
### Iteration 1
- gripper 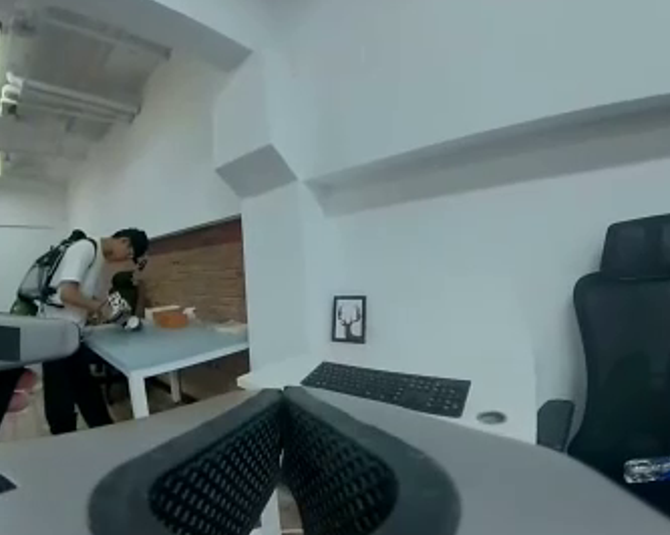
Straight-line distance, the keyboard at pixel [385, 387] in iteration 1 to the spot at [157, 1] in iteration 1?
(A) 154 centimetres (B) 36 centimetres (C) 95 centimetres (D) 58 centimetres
A
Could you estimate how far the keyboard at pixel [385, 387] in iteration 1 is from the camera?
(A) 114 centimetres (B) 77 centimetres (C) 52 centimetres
B

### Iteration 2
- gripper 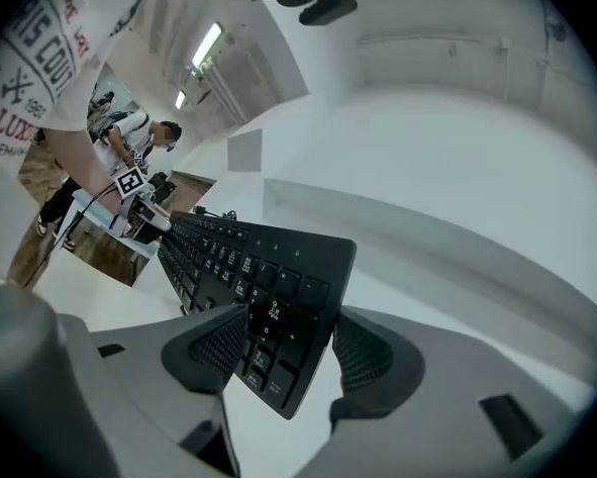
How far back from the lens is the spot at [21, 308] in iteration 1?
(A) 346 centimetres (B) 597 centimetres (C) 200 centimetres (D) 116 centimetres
D
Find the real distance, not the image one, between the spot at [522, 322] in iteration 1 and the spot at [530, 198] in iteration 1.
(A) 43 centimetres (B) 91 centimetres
A
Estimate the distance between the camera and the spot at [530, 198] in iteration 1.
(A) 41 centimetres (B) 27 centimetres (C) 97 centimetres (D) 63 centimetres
C
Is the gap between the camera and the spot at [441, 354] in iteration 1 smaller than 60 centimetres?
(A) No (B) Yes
A
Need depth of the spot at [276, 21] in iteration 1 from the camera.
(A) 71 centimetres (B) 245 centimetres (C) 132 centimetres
C
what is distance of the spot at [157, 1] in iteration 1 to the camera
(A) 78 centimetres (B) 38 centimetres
A
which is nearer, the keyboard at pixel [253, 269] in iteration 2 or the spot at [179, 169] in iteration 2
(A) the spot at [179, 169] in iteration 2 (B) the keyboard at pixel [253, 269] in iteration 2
B
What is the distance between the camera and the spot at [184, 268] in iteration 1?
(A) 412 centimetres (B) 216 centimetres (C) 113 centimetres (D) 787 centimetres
B
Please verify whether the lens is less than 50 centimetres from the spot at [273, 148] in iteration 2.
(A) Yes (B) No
B
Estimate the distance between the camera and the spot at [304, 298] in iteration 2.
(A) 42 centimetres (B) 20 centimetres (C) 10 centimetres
C
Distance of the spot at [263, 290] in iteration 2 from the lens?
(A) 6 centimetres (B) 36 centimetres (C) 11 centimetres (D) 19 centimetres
C
